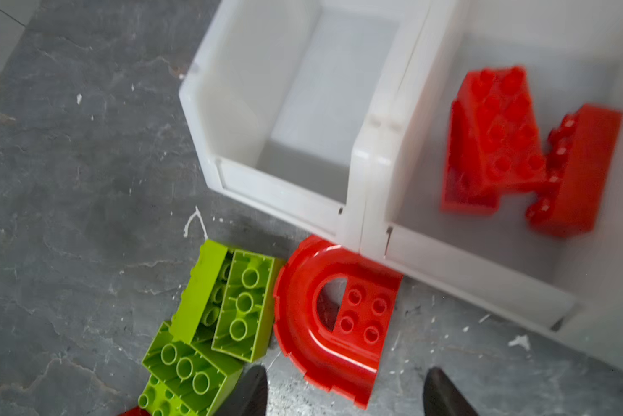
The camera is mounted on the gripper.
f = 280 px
Distance between end-effector fingertips and the red arch lego at pixel column 337, row 357? Use a full sentence.
The red arch lego at pixel column 337, row 357 is located 9.4 centimeters from the end effector's fingertips.
What direction, left or right, puts the gripper in line with the lime green brick at pixel column 194, row 374? Use a full sentence.
Aligning the TCP with the lime green brick at pixel column 194, row 374 requires a shift to the left.
I want to know how far the lime green brick at pixel column 194, row 374 is from the camera. Use a full sentence.
The distance between the lens and the lime green brick at pixel column 194, row 374 is 19.4 centimeters.
